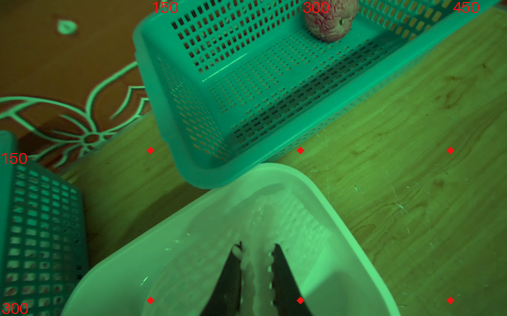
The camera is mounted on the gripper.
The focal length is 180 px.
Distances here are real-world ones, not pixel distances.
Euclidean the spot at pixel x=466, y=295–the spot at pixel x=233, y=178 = 0.217 m.
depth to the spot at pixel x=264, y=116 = 0.259 m.
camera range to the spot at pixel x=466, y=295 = 0.149 m.
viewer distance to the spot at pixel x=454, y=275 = 0.155 m.
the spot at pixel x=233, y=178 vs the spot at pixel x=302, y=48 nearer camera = The spot at pixel x=233, y=178.
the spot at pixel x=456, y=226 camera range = 0.168 m.
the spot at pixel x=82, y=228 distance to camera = 0.239 m.
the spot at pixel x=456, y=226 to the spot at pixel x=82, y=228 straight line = 0.433 m.
